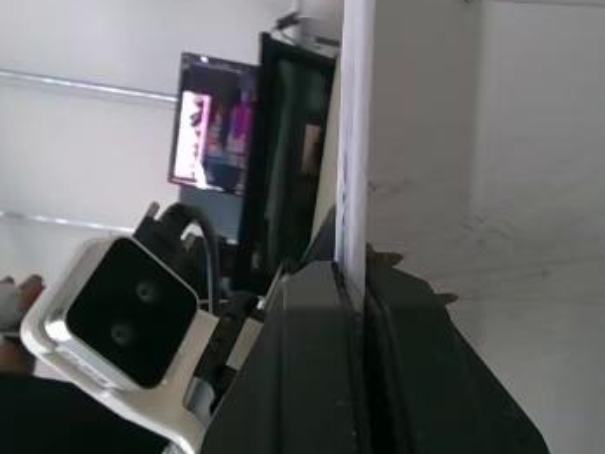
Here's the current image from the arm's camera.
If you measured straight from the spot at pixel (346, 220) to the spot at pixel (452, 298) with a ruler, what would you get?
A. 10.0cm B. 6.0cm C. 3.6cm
C
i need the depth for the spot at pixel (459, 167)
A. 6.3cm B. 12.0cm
B
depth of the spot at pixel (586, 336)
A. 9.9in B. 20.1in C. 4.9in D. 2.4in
C
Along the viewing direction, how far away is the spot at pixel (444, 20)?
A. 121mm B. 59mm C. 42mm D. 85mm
A
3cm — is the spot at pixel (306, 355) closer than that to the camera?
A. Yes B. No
B
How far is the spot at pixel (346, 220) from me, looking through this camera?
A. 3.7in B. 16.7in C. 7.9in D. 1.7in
A
